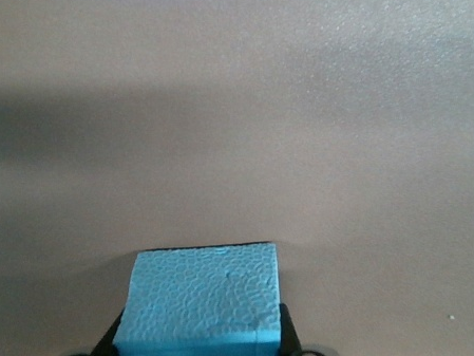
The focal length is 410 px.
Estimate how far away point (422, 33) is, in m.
0.15
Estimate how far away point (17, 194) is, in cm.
17.3
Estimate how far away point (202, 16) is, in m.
0.15
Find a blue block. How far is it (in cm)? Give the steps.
Pixel: (198, 336)
Edge pixels: (117, 333), (280, 333)
Span in pixels = 280 - 117 = 163 px
True span ~ 5.1 cm
Distance from the camera = focal length * true span / span in pixels = 410 * 5.1 / 163 = 12.8 cm
